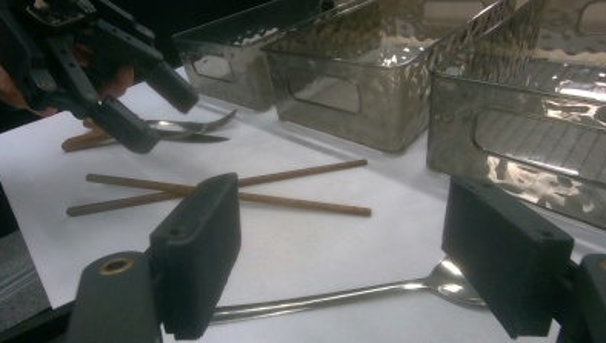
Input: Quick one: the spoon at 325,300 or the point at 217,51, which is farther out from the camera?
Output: the point at 217,51
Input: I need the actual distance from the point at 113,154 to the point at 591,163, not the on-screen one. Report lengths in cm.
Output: roughly 41.0 centimeters
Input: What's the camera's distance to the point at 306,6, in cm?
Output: roughly 57.7 centimeters
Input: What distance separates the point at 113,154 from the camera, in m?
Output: roughly 0.358 meters
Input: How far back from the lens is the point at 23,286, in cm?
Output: roughly 111.1 centimeters
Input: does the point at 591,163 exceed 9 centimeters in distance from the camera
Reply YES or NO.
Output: YES
